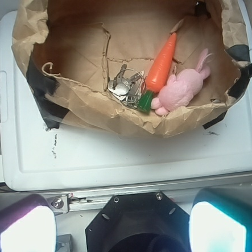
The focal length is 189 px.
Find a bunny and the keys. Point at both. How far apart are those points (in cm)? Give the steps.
Bunny: pixel (184, 85), depth ≈ 24.2 cm
Keys: pixel (126, 85), depth ≈ 28.1 cm
Gap in the image plane ≈ 7.5 cm
Depth gap = 28.1 − 24.2 = 3.9 cm
Straight-line distance = √(gap in the image plane² + depth gap²) = √(7.5² + 3.9²) = 8.5 cm
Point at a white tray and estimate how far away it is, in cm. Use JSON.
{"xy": [130, 160], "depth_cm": 27.8}
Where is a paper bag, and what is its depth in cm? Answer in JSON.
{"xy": [85, 104], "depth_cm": 16.4}
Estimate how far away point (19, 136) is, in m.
0.286
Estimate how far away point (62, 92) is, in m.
0.165
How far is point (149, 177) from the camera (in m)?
0.274
